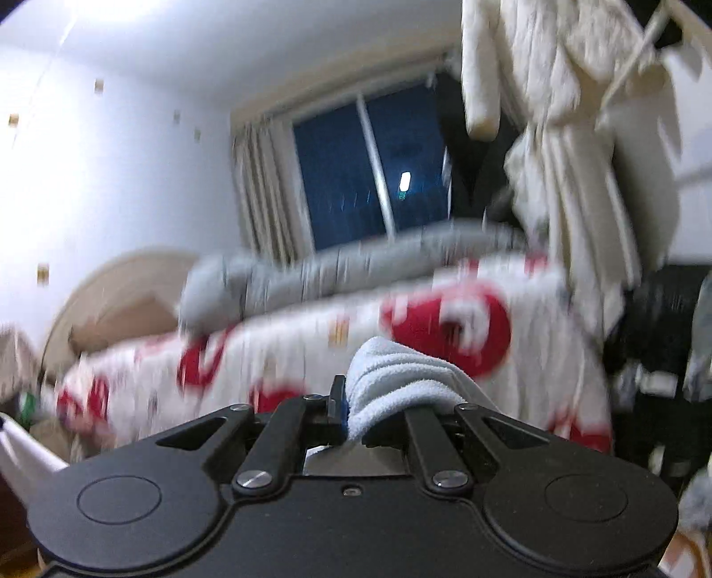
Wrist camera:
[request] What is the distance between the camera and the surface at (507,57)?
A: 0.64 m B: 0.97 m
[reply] A
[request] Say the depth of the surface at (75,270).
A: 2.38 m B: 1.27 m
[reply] B
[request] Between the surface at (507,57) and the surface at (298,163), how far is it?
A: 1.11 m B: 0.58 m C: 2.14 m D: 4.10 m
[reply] C
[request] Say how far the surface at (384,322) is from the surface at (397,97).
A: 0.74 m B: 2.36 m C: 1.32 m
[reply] B
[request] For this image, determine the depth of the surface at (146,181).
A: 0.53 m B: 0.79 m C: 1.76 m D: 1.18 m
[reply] C
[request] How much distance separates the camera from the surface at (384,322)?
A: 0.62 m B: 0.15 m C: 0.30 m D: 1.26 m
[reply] A
